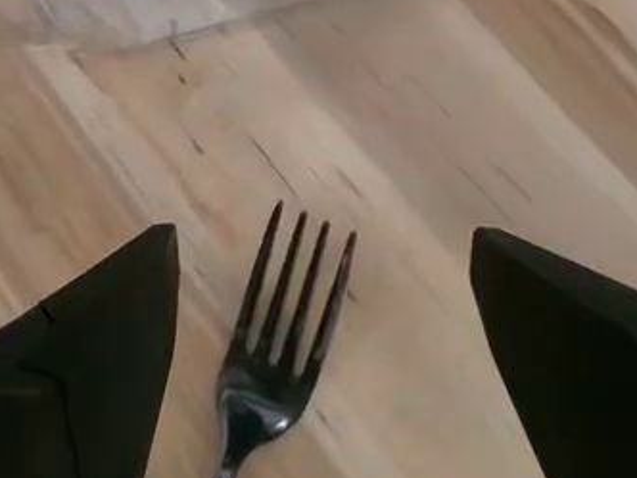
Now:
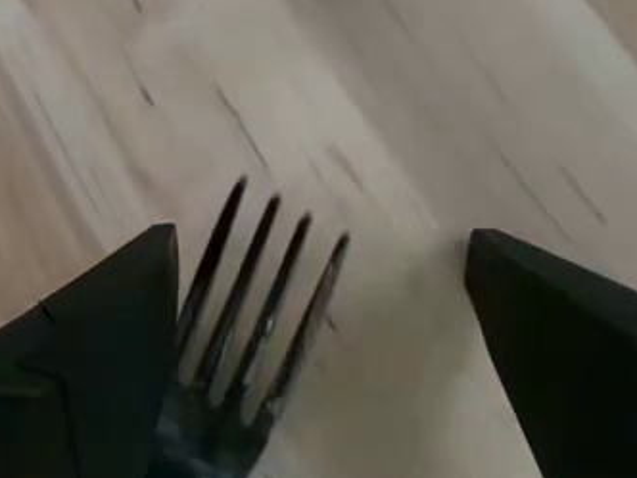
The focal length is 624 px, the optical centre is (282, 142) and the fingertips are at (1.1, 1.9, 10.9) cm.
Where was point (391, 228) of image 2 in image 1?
[386, 225]
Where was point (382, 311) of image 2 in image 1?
[389, 285]
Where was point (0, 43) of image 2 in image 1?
[82, 117]
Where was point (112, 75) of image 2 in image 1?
[170, 134]
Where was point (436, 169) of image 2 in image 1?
[414, 180]
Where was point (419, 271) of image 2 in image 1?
[411, 255]
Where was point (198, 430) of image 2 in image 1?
[263, 383]
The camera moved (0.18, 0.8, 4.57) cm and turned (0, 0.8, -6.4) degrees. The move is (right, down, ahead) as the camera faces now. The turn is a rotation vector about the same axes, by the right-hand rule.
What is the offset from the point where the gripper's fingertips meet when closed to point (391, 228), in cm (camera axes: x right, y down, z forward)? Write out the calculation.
Same point in image 1: (386, 225)
Lens distortion: small
Without the rotation = (386, 225) rotated by (0, -0.8, 6.4) degrees = (367, 235)
Parallax in x = 367 - 391 = -24 px
Pixels from centre = 367 - 282 = 85 px
Depth = (focal length * move right - pixels from centre * move ahead) / parallax = (624 * 0.18 - 85 * 4.57) / (-24) = (112.32 - 388.45) / (-24) = -276.13 / (-24) = 11.5 cm
Right of the camera = (x - centre x) * depth / focal length = (391 - 282) * 11.5 / 624 = 2.0 cm
Down from the camera = (y - centre y) * depth / focal length = (228 - 142) * 11.5 / 624 = 1.6 cm
From the fingertips = (right, down, depth) - fingertips = (2.0, 1.6, 11.5) - (1.1, 1.9, 10.9) = (0.9, -0.3, 0.6) cm
Between the fingers? maybe
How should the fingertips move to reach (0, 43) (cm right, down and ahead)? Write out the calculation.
Same point in image 1: (82, 117)
Lens distortion: small
Without the rotation = (82, 117) rotated by (0, -0.8, 6.4) degrees = (76, 94)
Parallax in x = 76 - 0 = 76 px
Pixels from centre = 76 - 282 = -206 px
Depth = (focal length * move right - pixels from centre * move ahead) / parallax = (624 * 0.18 - (-206) * 4.57) / 76 = (112.32 - (-941.42)) / 76 = 1053.74 / 76 = 13.9 cm
Right of the camera = (x - centre x) * depth / focal length = (0 - 282) * 13.9 / 624 = -6.3 cm
Down from the camera = (y - centre y) * depth / focal length = (43 - 142) * 13.9 / 624 = -2.2 cm
From the fingertips = (right, down, depth) - fingertips = (-6.3, -2.2, 13.9) - (1.1, 1.9, 10.9) = (-7.4, -4.1, 3.0) cm
Between the fingers? no
